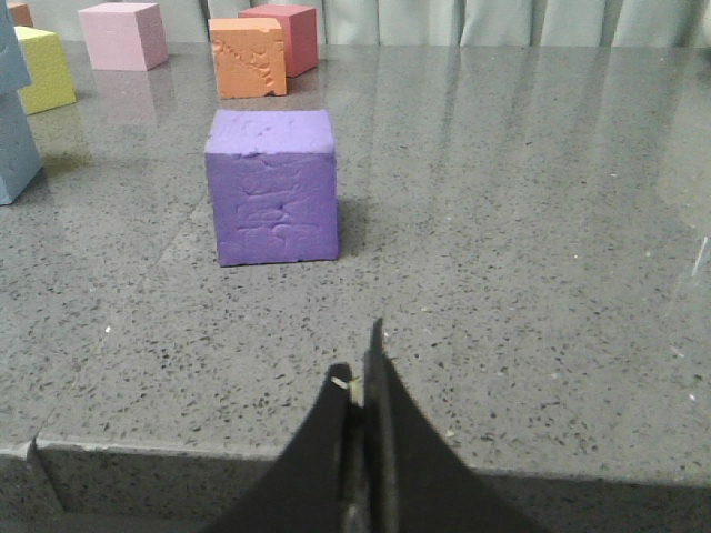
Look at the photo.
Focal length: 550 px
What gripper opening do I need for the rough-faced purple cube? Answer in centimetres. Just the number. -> 5.8
